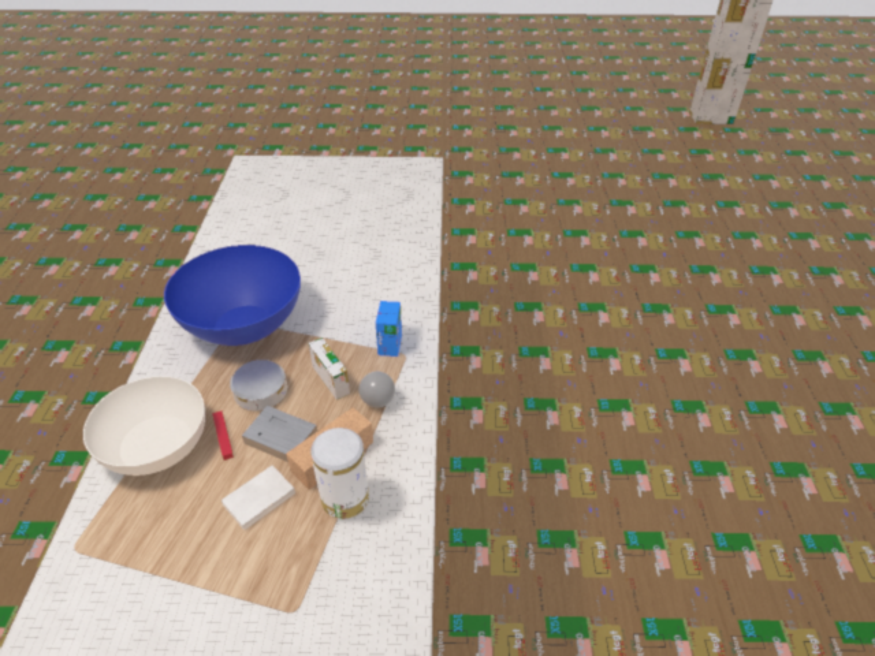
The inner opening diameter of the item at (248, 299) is 22 centimetres.
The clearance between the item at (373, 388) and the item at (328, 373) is 2 centimetres.
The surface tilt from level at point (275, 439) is 1°.
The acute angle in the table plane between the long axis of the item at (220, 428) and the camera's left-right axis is 67°.
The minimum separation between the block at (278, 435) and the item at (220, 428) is 2 centimetres.
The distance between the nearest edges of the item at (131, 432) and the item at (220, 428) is 2 centimetres.
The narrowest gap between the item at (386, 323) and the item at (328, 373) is 8 centimetres.
